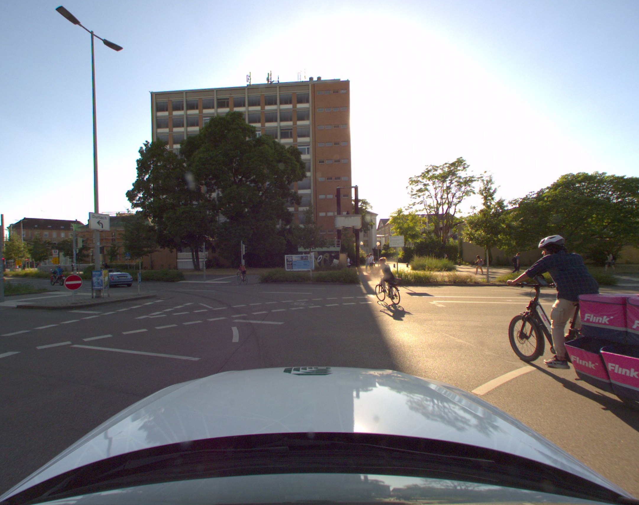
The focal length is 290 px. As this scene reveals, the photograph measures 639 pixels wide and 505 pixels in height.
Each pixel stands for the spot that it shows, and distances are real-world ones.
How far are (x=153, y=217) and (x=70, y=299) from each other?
25.3 metres

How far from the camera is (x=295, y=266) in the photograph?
32.1 m

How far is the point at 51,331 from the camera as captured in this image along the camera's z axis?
6426mm

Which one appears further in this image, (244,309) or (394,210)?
(394,210)

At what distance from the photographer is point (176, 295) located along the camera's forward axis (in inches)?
553

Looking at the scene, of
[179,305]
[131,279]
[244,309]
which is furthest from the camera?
[131,279]

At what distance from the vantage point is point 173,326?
710 cm

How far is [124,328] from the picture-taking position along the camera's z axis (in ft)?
22.7

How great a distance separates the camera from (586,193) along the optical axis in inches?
907

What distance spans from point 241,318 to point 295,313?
1.62 metres

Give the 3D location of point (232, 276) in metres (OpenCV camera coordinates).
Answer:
(-9.19, 2.47, 29.49)

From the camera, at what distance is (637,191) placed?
20749mm

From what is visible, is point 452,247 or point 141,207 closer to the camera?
point 141,207

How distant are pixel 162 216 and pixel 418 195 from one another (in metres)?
41.1

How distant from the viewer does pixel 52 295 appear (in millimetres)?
15163

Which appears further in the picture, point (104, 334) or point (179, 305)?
point (179, 305)

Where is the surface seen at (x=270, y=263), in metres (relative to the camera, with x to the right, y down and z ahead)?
(-7.88, 1.70, 44.50)

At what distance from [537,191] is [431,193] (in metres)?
23.9

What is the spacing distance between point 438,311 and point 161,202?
3141 centimetres

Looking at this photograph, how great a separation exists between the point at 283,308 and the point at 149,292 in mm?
11031

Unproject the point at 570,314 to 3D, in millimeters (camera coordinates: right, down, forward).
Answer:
(2968, 730, 3585)

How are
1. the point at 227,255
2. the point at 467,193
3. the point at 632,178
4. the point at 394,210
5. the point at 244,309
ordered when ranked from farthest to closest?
the point at 394,210 → the point at 467,193 → the point at 227,255 → the point at 632,178 → the point at 244,309

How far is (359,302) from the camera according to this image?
11228mm
